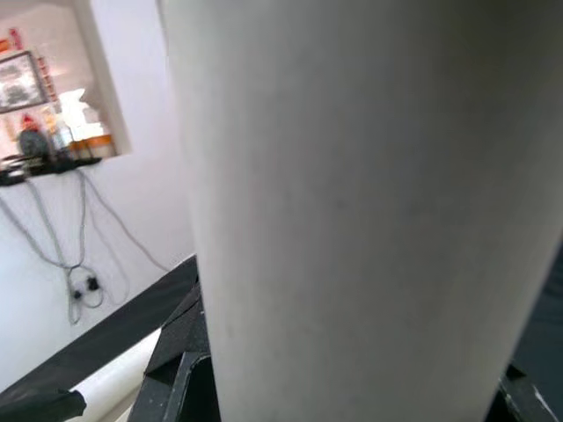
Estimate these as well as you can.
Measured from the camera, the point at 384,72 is 4.0 centimeters away.
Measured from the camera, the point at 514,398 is 6.1 centimeters away.
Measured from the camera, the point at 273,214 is 4.8 centimeters away.
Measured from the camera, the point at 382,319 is 5.0 centimeters away.
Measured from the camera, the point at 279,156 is 4.5 centimeters away.
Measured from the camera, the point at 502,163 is 4.2 centimeters away.
